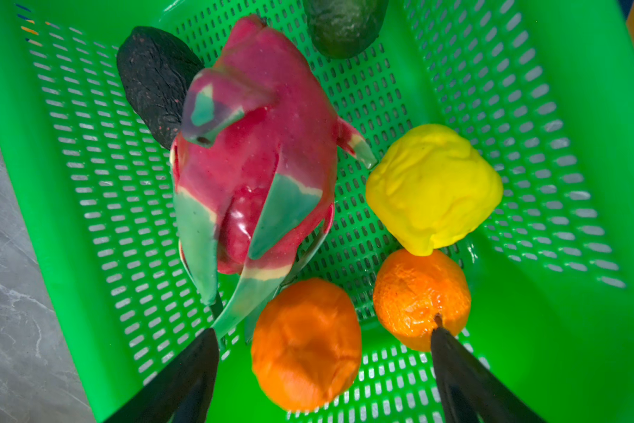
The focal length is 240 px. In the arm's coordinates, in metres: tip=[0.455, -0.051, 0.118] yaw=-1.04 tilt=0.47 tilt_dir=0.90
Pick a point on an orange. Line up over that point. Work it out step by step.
Orange: pixel (307, 342)
Where the gripper would land: (347, 267)
Offset right in the picture ≈ -0.020 m
Offset up in the picture ≈ -0.032 m
Picture right, in the arm's axes = (cos(yaw), sin(yaw)) = (cos(-1.04), sin(-1.04)) = (0.506, -0.862)
Picture up, in the arm's axes = (-sin(yaw), cos(yaw)) = (0.862, 0.506)
Move = offset right × picture right + offset up × picture up = -0.020 × (0.506, -0.862) + (-0.032) × (0.862, 0.506) = (-0.038, 0.001) m
Goal = tip + move = (0.455, -0.051) + (-0.038, 0.001) = (0.417, -0.050) m
Length of the move = √((-0.038)² + 0.001²) = 0.038 m
Lined up already (within 0.02 m)? 0.038 ≥ 0.02, so no
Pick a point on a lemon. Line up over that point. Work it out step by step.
Lemon: pixel (434, 190)
Where the gripper would land: (347, 267)
Offset right in the picture ≈ 0.049 m
Offset up in the picture ≈ 0.056 m
Picture right, in the arm's axes = (cos(yaw), sin(yaw)) = (cos(-1.04), sin(-1.04)) = (0.506, -0.862)
Picture up, in the arm's axes = (-sin(yaw), cos(yaw)) = (0.862, 0.506)
Move = offset right × picture right + offset up × picture up = 0.049 × (0.506, -0.862) + 0.056 × (0.862, 0.506) = (0.073, -0.014) m
Goal = tip + move = (0.455, -0.051) + (0.073, -0.014) = (0.528, -0.065) m
Length of the move = √(0.073² + (-0.014)²) = 0.074 m
Lined up already (within 0.02 m)? 0.074 ≥ 0.02, so no
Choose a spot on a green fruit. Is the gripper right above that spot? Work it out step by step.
Green fruit: pixel (345, 22)
Where the gripper would land: (347, 267)
Offset right in the picture ≈ 0.003 m
Offset up in the picture ≈ 0.148 m
Picture right, in the arm's axes = (cos(yaw), sin(yaw)) = (cos(-1.04), sin(-1.04)) = (0.506, -0.862)
Picture up, in the arm's axes = (-sin(yaw), cos(yaw)) = (0.862, 0.506)
Move = offset right × picture right + offset up × picture up = 0.003 × (0.506, -0.862) + 0.148 × (0.862, 0.506) = (0.129, 0.072) m
Goal = tip + move = (0.455, -0.051) + (0.129, 0.072) = (0.584, 0.021) m
Length of the move = √(0.129² + 0.072²) = 0.148 m
Lined up (within 0.02 m)? 0.148 ≥ 0.02, so no
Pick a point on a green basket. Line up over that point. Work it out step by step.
Green basket: pixel (526, 72)
Where the gripper would land: (347, 267)
Offset right in the picture ≈ 0.084 m
Offset up in the picture ≈ 0.103 m
Picture right, in the arm's axes = (cos(yaw), sin(yaw)) = (cos(-1.04), sin(-1.04)) = (0.506, -0.862)
Picture up, in the arm's axes = (-sin(yaw), cos(yaw)) = (0.862, 0.506)
Move = offset right × picture right + offset up × picture up = 0.084 × (0.506, -0.862) + 0.103 × (0.862, 0.506) = (0.131, -0.020) m
Goal = tip + move = (0.455, -0.051) + (0.131, -0.020) = (0.586, -0.071) m
Length of the move = √(0.131² + (-0.020)²) = 0.133 m
Lined up already (within 0.02 m)? 0.133 ≥ 0.02, so no
